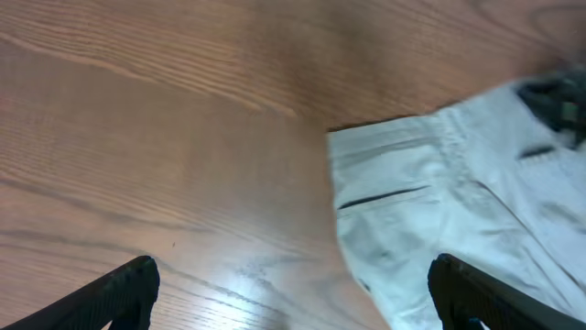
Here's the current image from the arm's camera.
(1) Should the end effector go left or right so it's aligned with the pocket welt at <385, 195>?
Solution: right
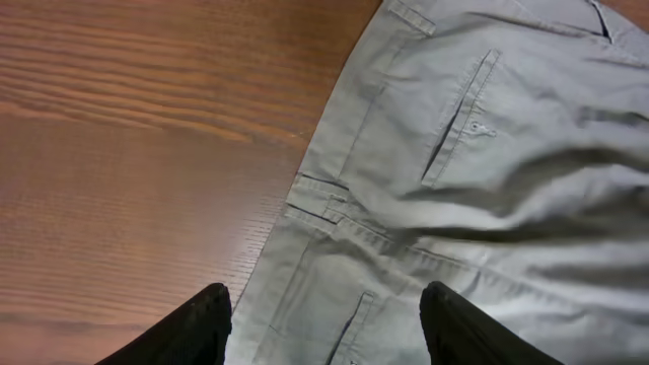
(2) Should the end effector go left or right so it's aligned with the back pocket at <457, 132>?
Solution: right
